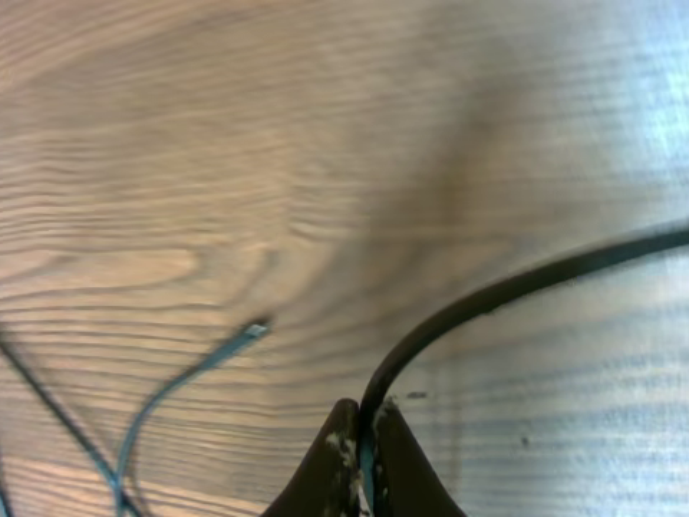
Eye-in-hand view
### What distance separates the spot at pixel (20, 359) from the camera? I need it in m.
approximately 0.264 m

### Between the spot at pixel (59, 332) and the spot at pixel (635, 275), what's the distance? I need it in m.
approximately 0.261 m

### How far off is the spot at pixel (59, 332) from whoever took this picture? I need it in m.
approximately 0.247 m

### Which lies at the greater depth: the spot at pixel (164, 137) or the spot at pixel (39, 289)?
the spot at pixel (39, 289)

